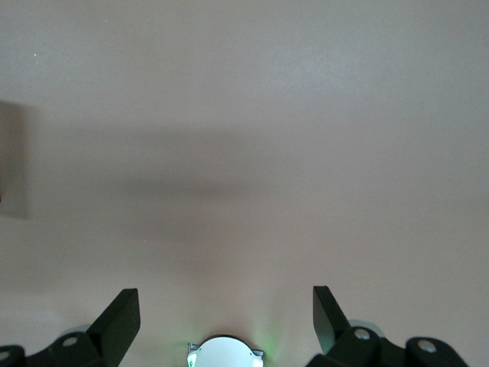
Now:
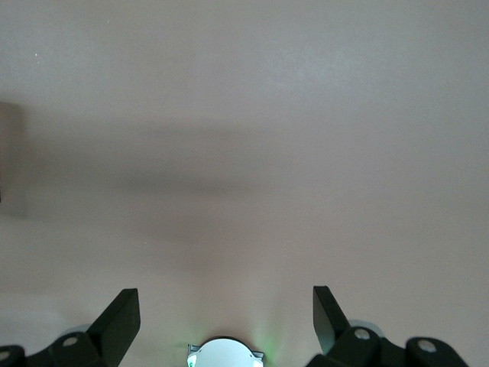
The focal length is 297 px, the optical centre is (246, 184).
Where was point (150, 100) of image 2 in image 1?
[149, 99]
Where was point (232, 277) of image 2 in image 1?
[231, 276]
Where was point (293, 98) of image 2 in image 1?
[290, 96]
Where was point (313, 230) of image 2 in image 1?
[312, 228]
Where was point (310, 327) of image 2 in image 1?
[310, 327]
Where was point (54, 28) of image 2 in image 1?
[53, 29]
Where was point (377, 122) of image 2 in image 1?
[375, 119]
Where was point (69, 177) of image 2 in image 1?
[68, 176]
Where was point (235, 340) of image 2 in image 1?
[235, 338]
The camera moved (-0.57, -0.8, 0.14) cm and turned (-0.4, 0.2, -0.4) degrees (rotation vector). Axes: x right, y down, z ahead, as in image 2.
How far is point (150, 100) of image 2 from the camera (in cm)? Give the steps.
In image 1: (149, 99)
Lens distortion: small
With the camera's turn undone = (149, 99) rotated by (0.4, -0.2, 0.4) degrees = (148, 96)
Shift in y = 96 − 100 = -4 px, too small to triangulate
Estimated depth ≈ 56.7 cm
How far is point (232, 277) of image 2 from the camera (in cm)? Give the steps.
In image 1: (231, 276)
Lens distortion: small
With the camera's turn undone = (231, 276) rotated by (0.4, -0.2, 0.4) degrees = (229, 274)
Shift in x = 229 − 232 = -3 px, too small to triangulate
Estimated depth ≈ 67.4 cm
